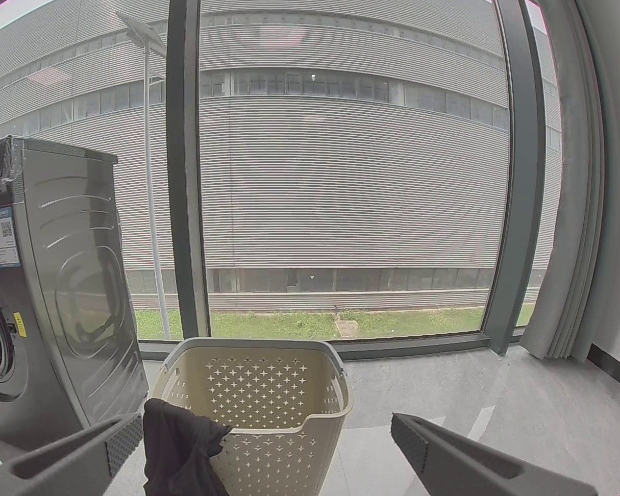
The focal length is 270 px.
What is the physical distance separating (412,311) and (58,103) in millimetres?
1811

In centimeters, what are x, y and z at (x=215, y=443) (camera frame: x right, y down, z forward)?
(-14.5, 31.9, 34.3)

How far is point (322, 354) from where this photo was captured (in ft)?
1.965

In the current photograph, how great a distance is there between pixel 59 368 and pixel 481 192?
61.61 inches

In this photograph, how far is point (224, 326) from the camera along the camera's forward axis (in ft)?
3.420

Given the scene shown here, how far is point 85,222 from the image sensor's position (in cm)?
49.4

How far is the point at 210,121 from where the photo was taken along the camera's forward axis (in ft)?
2.865

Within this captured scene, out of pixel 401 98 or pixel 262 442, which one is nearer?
pixel 262 442

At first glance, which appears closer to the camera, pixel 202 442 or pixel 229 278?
pixel 202 442

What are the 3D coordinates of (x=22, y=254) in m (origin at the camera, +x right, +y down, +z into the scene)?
(-0.492, -0.007, 0.295)

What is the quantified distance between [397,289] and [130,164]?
120.0 centimetres

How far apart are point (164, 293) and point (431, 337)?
123.3 cm

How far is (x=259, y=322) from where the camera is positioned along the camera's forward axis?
1.066 meters

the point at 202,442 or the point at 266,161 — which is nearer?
the point at 202,442

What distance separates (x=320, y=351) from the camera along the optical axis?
1.981ft

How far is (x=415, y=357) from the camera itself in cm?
113.3

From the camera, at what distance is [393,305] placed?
1.159 meters

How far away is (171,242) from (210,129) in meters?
0.444

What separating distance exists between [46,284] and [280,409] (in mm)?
640

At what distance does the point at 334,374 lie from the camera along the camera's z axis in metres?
0.547

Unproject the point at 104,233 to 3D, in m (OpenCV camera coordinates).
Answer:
(-0.539, -0.054, 0.576)
